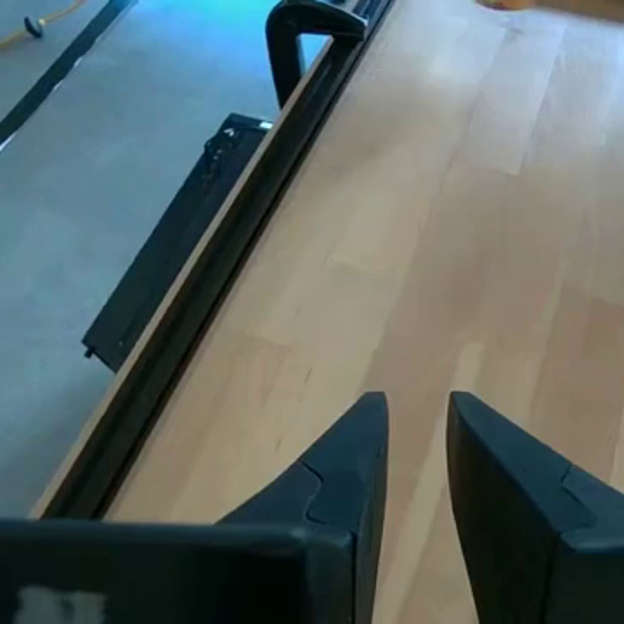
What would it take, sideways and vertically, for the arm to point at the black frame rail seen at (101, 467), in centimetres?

14.7 left, 11.7 down

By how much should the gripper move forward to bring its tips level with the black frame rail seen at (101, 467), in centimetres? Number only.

15.0

